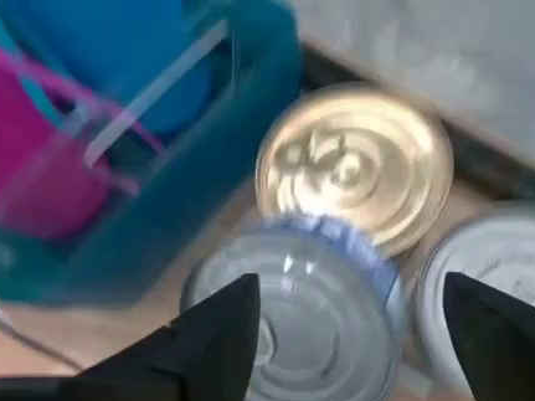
Operator: fingertips to the gold-topped can at pixel x=356, y=163, forward component along the approach axis only? A rough figure will do.
Robot: 3 inches
Operator: From the end effector's own viewpoint, up or down to point at the gold-topped can at pixel x=356, y=163?
Robot: up
Operator: You're trying to reach the tuna can at pixel x=302, y=335. Move left or right?
Robot: left
